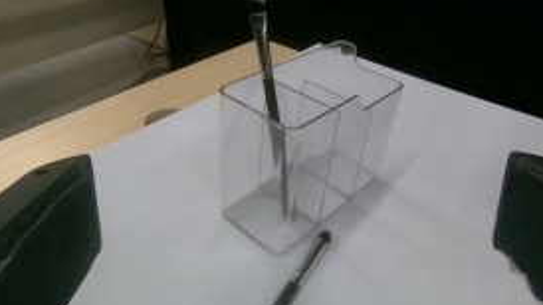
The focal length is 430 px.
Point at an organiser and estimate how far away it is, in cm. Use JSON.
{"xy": [302, 161], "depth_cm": 24.3}
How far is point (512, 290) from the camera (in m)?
0.27
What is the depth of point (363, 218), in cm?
31.3
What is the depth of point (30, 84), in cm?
158.4
